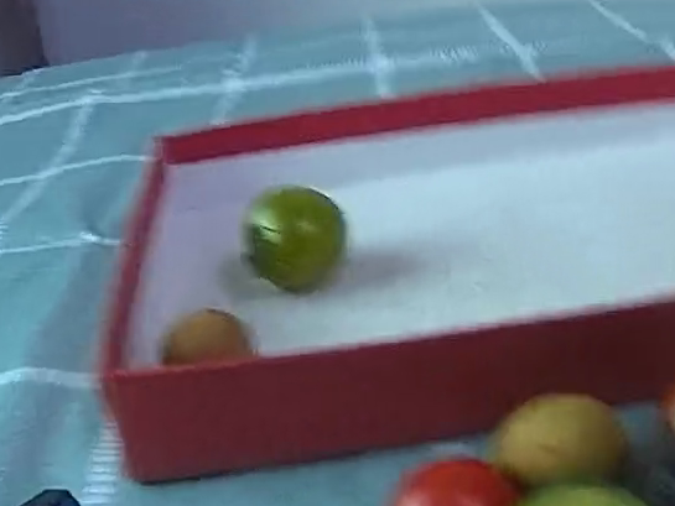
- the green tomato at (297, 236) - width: 34 mm
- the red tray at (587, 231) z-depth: 335 mm
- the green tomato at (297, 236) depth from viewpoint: 301 mm
